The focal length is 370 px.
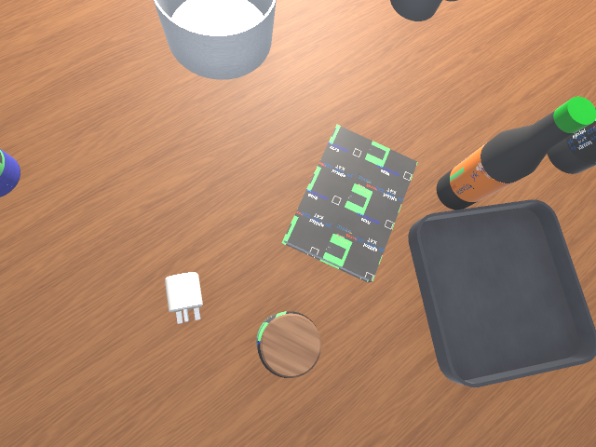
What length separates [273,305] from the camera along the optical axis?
500 mm

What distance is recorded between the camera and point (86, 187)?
51.0 centimetres

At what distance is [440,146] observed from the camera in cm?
59.4

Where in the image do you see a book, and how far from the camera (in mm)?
(351, 204), 527 mm

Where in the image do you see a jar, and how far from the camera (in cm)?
(289,345), 38.1 cm

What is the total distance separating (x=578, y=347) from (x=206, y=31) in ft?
2.397

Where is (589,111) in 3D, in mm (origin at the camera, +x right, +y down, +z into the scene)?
(277, -107, 356)

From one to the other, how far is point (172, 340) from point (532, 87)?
2.313 feet

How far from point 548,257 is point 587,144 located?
6.83 inches

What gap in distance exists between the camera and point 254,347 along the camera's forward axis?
48.4 cm

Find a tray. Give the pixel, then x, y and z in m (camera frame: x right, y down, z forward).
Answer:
(500, 292), at (0.293, 0.101, 0.541)

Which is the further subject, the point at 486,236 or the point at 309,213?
the point at 486,236

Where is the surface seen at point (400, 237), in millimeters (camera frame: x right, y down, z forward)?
(151, 21, 547)

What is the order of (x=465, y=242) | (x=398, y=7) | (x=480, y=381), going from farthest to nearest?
1. (x=398, y=7)
2. (x=465, y=242)
3. (x=480, y=381)

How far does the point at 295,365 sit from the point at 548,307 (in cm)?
40.3

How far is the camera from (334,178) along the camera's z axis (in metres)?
0.534

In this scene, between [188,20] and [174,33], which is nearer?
[174,33]

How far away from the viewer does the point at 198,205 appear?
52.3 cm

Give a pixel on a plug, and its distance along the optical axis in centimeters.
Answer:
(183, 295), 45.4 centimeters

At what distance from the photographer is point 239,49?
0.522 m

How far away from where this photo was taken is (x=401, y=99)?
0.608 meters
